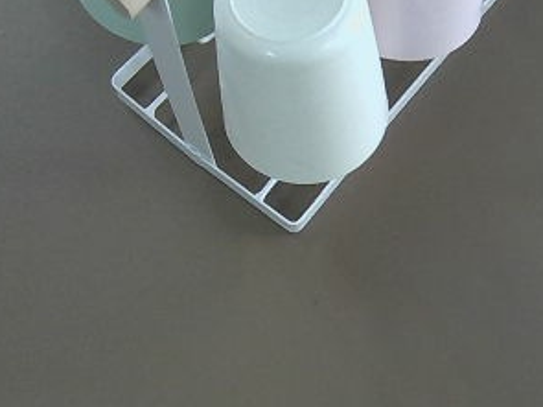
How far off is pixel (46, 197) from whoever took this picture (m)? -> The camera is 0.480 meters from pixel (46, 197).
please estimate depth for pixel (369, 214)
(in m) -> Estimated at 0.467 meters.
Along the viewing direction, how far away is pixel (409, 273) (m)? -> Approximately 0.455 meters.
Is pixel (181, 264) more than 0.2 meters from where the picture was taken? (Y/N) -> Y
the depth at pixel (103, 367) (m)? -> Close to 0.447 meters.
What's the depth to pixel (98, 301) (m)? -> That's 0.459 meters.
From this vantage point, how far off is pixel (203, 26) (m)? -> Pixel (203, 26) sits about 0.407 meters away.
